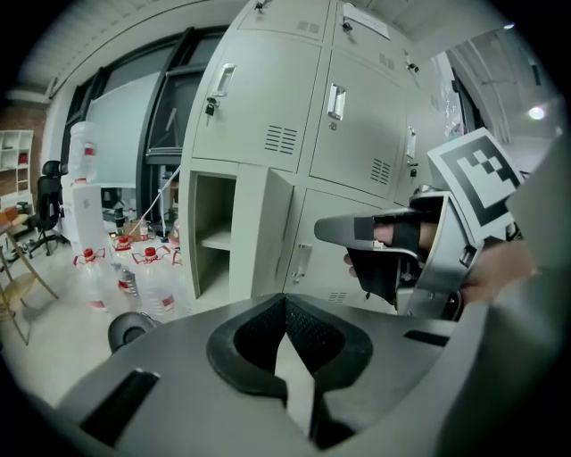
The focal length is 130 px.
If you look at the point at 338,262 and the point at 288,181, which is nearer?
the point at 288,181

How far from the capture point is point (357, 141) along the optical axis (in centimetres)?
29.1

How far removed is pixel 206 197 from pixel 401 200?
2.092 feet

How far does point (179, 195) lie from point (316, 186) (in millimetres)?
346

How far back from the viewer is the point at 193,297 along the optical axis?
0.384m

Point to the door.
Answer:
[267, 235]

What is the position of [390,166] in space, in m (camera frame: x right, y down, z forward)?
(0.309, -0.183, 0.318)

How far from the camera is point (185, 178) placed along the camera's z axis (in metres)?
0.276

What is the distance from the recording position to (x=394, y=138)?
29.3cm

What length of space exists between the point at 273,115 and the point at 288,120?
0.123 ft

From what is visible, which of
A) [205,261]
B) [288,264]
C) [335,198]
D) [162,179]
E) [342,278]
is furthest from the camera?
[162,179]

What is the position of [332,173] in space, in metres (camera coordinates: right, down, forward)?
(0.117, -0.136, 0.312)

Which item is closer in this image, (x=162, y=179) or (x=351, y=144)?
(x=351, y=144)

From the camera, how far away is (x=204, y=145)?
0.260m

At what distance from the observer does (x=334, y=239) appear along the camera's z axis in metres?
0.131

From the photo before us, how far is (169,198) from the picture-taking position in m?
1.172

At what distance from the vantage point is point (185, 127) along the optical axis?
3.046 ft

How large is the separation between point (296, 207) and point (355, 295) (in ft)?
1.358
